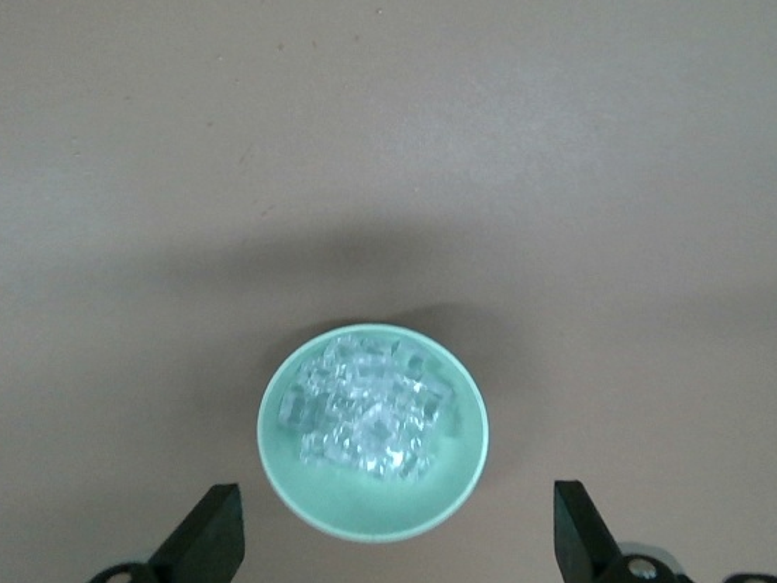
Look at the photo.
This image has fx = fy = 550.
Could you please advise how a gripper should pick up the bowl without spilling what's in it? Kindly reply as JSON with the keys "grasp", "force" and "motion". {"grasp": "pinch one side of the rim, with one finger inside and one outside, clear of the contents", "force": "gentle but firm enough to stop it slipping", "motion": "lift slowly and keep the bowl level"}
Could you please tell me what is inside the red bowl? The bowl is mint green, not red; it holds clear, ice-like pieces.
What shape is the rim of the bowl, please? Round.
Tell me if the tool tip is pointed at the ice located at (368, 413) with no more than 20 mm of miss. no
